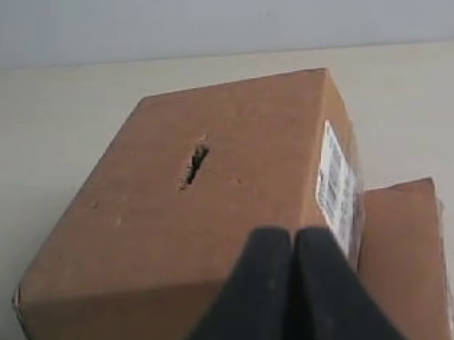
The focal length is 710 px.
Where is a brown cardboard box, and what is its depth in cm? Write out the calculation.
Position in the image: (208, 164)
Edges: (19, 319), (348, 120)
Span in the image = √((348 - 19)² + (319 - 120)²) = 385 px
Actual span ≈ 21.6 cm
Depth = focal length · actual span / span in the image = 710 · 21.6 / 385 = 39.8 cm
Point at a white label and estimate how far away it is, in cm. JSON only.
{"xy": [337, 175], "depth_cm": 39.4}
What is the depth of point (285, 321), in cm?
9.2
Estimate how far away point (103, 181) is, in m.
0.39
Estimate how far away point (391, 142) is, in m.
0.56
